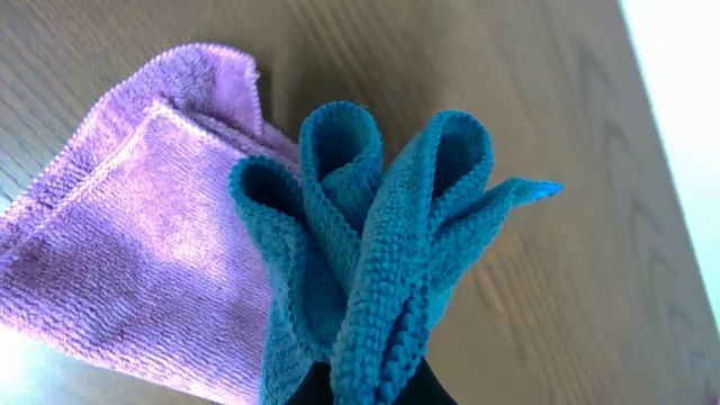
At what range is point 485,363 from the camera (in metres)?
0.320

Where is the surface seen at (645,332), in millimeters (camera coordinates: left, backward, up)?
(-370, -475, -170)

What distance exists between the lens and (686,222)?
521 millimetres

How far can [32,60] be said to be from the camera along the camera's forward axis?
157mm

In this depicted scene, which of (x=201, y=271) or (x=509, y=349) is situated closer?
(x=201, y=271)

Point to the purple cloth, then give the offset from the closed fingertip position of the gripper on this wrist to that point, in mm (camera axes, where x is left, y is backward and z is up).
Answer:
[145,248], offset (96, -66, 14)

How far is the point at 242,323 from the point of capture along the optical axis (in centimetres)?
17.9

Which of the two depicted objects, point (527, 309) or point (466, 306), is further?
point (527, 309)

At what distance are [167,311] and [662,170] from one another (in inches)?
22.50

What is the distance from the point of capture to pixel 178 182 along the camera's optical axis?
0.520 ft

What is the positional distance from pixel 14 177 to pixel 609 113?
49.0cm

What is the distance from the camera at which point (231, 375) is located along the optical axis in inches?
6.81

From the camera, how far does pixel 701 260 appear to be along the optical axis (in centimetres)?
55.0

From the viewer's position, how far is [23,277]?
5.06 inches

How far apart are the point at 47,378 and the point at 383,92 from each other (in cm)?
23.7

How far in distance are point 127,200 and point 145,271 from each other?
0.107 feet

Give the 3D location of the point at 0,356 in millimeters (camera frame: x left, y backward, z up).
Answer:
(158, -159, -67)

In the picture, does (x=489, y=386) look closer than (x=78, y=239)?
No

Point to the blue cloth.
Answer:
[371,259]
